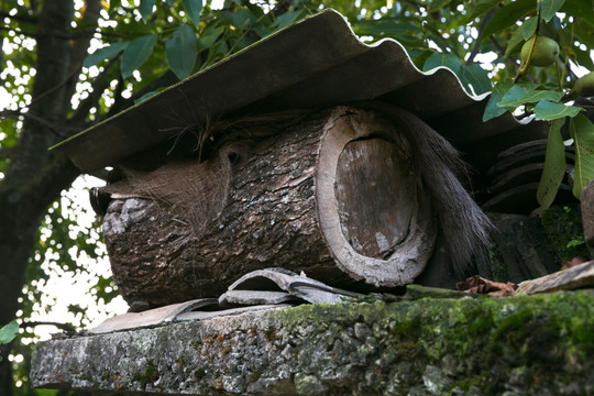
**the green fruit on branch at pixel (540, 52) broader than 0.02 m
Answer yes or no.**
yes

**Of the green leaf at pixel (552, 165) and the wood grain end of log at pixel (373, 199), name the bigger one.**
wood grain end of log

**Distance from the corrugated roof sheet at pixel (296, 86) to the wooden log at pixel (288, 216), in m? Leave out the unit.**
0.18

